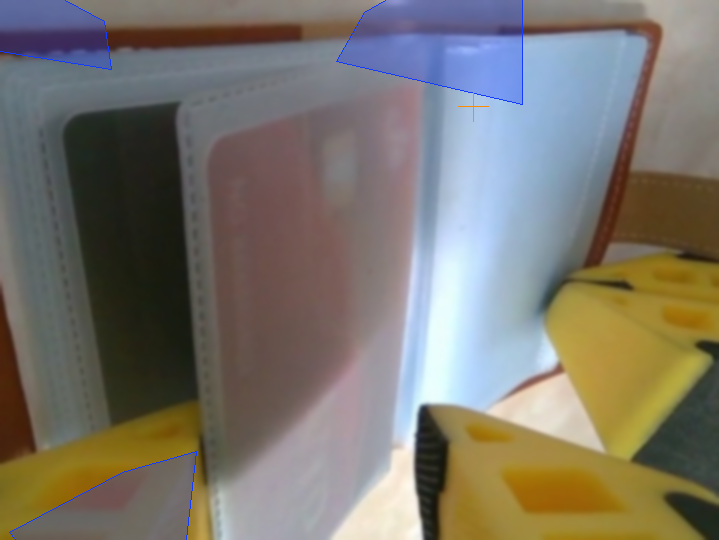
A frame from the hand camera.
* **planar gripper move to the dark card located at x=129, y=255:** Left: 2.7 centimeters; up: 3.1 centimeters.
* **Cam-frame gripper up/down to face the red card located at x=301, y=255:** Up.
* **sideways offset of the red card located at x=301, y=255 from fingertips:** Left: 0.4 centimeters.
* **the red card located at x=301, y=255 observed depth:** 8.2 centimeters.
